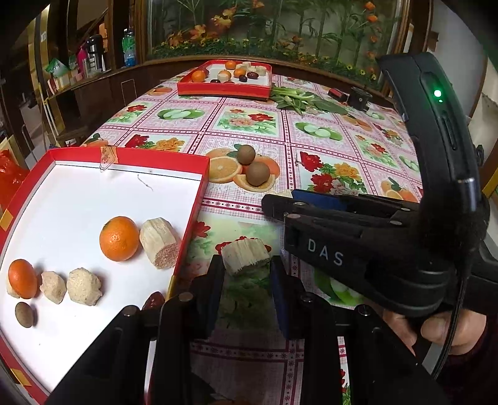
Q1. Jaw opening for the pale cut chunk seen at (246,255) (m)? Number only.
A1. 0.020

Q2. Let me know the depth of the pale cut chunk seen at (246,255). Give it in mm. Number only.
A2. 108

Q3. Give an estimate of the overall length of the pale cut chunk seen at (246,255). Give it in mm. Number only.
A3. 28

